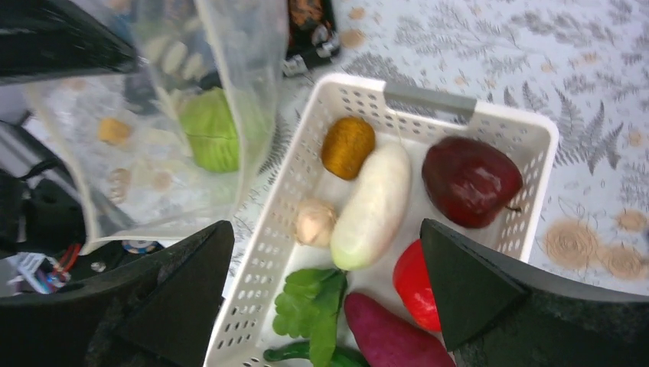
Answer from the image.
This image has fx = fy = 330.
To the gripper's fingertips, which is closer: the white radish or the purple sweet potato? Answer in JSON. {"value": "white radish"}
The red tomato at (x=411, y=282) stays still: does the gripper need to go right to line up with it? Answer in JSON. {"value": true}
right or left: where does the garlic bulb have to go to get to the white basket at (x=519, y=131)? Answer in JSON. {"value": "right"}
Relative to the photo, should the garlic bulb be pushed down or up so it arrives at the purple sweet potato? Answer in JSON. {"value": "down"}
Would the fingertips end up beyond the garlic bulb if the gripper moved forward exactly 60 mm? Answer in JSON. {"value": false}
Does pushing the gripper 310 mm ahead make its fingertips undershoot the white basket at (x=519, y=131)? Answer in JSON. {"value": false}
